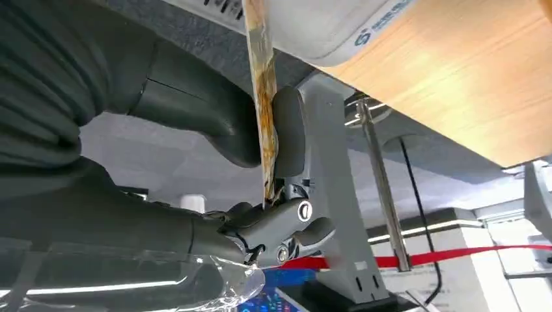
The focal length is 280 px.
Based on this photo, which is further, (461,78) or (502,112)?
(502,112)

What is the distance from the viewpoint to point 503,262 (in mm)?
4848

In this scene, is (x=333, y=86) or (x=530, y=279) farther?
(x=530, y=279)

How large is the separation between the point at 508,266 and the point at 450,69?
628.0cm

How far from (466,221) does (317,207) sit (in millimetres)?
4830

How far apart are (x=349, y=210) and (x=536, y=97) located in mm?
952

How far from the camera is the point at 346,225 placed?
1.14 meters

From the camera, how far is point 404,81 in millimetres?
236

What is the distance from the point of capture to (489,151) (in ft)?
1.29

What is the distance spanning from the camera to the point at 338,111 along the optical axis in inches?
55.34

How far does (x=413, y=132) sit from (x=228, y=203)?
6.769ft

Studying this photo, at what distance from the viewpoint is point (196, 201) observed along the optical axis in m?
2.79

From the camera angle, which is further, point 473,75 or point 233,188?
point 233,188

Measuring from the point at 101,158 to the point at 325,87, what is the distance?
1631mm

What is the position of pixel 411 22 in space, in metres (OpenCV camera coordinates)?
(0.088, -0.088, 0.181)

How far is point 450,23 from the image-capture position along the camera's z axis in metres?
0.18

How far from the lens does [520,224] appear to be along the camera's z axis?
4828 millimetres

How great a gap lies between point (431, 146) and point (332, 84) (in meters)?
1.36

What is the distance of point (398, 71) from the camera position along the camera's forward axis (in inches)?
8.82

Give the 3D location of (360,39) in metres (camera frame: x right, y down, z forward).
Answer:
(0.047, -0.066, 0.157)

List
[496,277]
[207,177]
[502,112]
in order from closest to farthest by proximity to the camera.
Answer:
[502,112]
[207,177]
[496,277]

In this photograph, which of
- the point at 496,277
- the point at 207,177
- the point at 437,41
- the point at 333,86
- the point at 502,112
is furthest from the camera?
the point at 496,277

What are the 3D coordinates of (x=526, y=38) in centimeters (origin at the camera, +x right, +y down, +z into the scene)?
(18.2, -8.7, 20.4)
